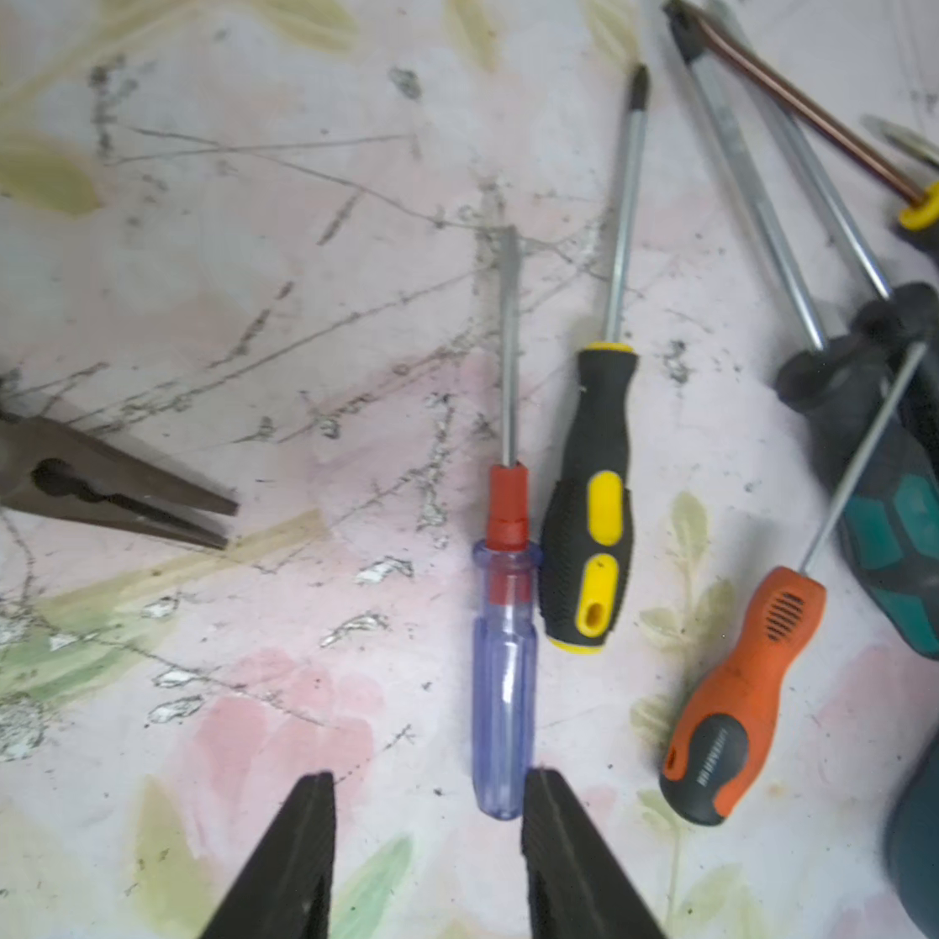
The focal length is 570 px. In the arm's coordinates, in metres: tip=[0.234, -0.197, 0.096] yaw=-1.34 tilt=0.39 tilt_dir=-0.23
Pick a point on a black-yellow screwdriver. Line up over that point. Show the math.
Black-yellow screwdriver: at (588, 534)
Going straight down, the gripper lands at: (382, 624)
Offset right in the image ≈ 0.055 m
Offset up in the image ≈ 0.029 m
Image right, in the arm's axes = (cos(yaw), sin(yaw)) = (cos(-1.34), sin(-1.34)) = (0.229, -0.973)
Image up, in the arm's axes = (-sin(yaw), cos(yaw)) = (0.973, 0.229)
Move = offset right * image right + offset up * image up = 0.055 * (0.229, -0.973) + 0.029 * (0.973, 0.229) = (0.041, -0.047) m
Target = tip + move = (0.234, -0.197) + (0.041, -0.047) = (0.275, -0.244) m
Length of the move = sqrt(0.041^2 + (-0.047)^2) = 0.062 m
Lined up already (within 0.02 m)? 0.062 >= 0.02, so no
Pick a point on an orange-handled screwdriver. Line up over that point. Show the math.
Orange-handled screwdriver: at (722, 734)
Going straight down, the gripper lands at: (382, 624)
Offset right in the image ≈ 0.105 m
Offset up in the image ≈ -0.034 m
Image right, in the arm's axes = (cos(yaw), sin(yaw)) = (cos(-1.34), sin(-1.34)) = (0.229, -0.973)
Image up, in the arm's axes = (-sin(yaw), cos(yaw)) = (0.973, 0.229)
Move = offset right * image right + offset up * image up = 0.105 * (0.229, -0.973) + (-0.034) * (0.973, 0.229) = (-0.009, -0.110) m
Target = tip + move = (0.234, -0.197) + (-0.009, -0.110) = (0.225, -0.307) m
Length of the move = sqrt((-0.009)^2 + (-0.110)^2) = 0.110 m
Lined up already (within 0.02 m)? 0.110 >= 0.02, so no
